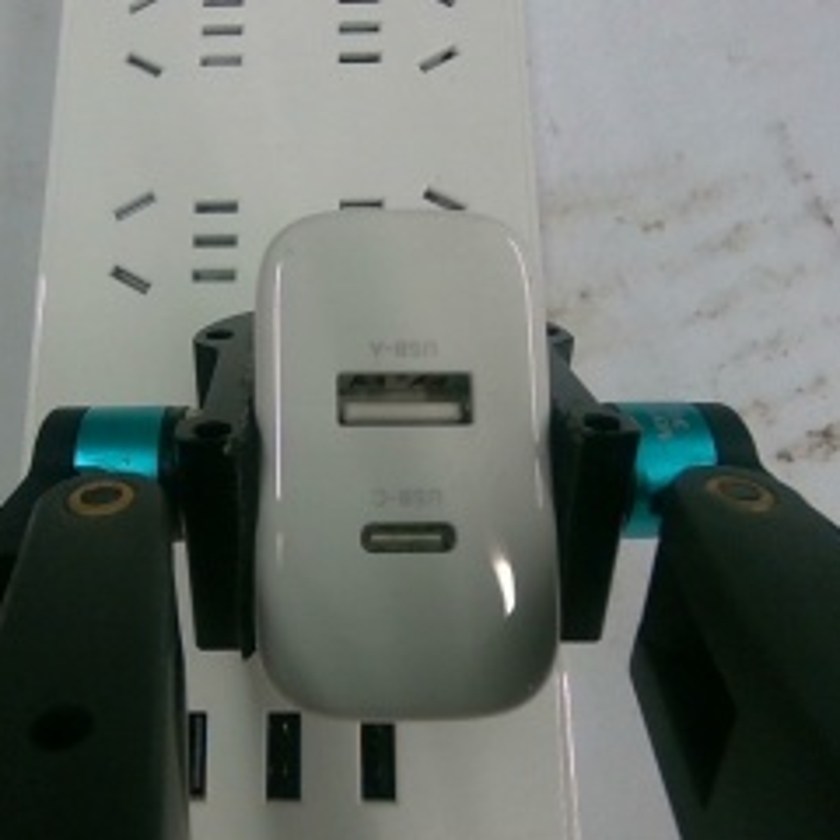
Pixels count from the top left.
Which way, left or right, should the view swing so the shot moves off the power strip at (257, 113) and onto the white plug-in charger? Right
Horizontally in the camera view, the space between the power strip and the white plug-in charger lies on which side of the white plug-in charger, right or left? Left
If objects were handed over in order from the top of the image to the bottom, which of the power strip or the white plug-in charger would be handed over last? The white plug-in charger
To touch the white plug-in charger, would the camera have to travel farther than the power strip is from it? No
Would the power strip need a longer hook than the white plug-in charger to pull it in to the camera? Yes
